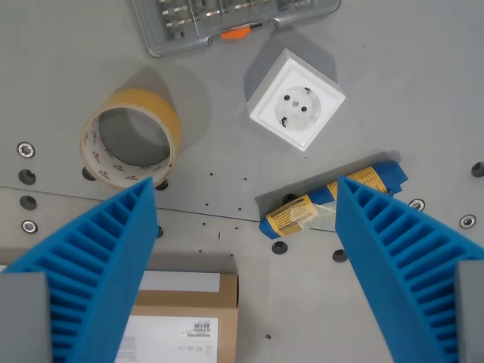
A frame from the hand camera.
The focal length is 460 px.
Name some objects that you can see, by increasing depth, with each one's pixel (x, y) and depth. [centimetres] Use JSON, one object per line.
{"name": "white power socket", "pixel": [293, 100], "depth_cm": 40.9}
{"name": "yellow tape roll", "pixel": [97, 160], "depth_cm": 43.2}
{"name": "blue plastic roll", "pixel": [388, 177], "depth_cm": 45.2}
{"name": "cardboard box", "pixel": [176, 317], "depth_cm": 47.9}

